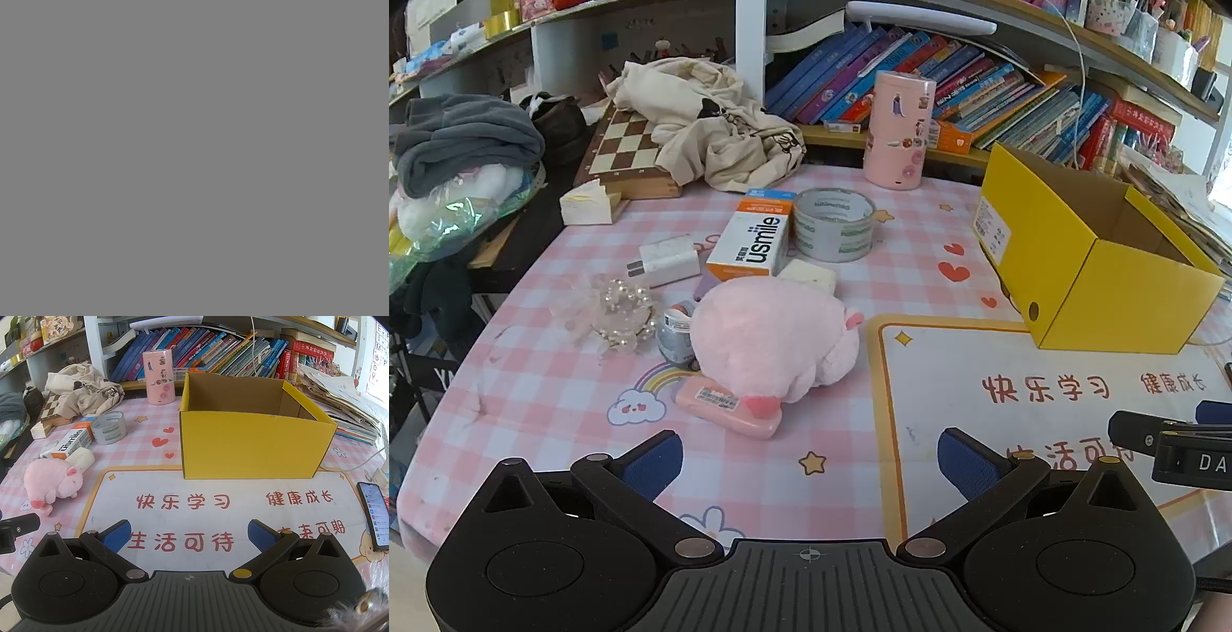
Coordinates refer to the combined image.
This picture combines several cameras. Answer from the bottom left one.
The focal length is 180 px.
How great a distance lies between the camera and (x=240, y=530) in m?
0.228

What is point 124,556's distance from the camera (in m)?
0.207

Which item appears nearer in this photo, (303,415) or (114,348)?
(303,415)

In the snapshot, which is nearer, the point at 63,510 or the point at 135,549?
the point at 135,549

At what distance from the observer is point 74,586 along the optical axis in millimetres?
41

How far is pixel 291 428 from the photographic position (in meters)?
0.215

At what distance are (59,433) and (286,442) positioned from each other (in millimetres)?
582

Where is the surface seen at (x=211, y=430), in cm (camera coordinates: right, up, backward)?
(3.0, 6.1, -22.7)

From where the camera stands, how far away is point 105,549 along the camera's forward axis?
69 millimetres

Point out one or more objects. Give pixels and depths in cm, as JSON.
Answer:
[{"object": "yellow box", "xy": [253, 447], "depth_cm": 24.3}]

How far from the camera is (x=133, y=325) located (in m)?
0.376

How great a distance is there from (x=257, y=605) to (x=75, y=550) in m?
0.083

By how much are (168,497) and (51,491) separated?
7.48 inches

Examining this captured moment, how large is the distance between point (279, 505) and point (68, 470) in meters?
0.335

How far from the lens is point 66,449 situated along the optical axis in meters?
0.308

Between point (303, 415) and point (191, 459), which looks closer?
point (191, 459)

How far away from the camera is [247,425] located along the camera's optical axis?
0.718 ft

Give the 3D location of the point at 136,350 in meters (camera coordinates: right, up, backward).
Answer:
(-0.182, 0.452, -0.514)
